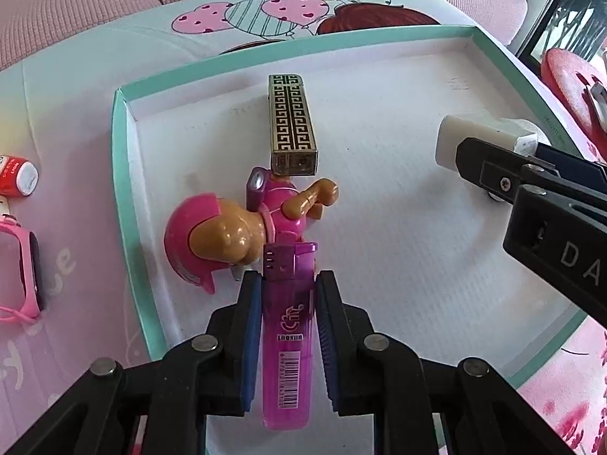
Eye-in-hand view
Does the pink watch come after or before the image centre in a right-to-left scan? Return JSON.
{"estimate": "after"}
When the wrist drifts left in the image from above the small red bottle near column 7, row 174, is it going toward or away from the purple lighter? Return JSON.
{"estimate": "away from"}
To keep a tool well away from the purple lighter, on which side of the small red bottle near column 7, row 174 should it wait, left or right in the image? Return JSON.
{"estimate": "left"}
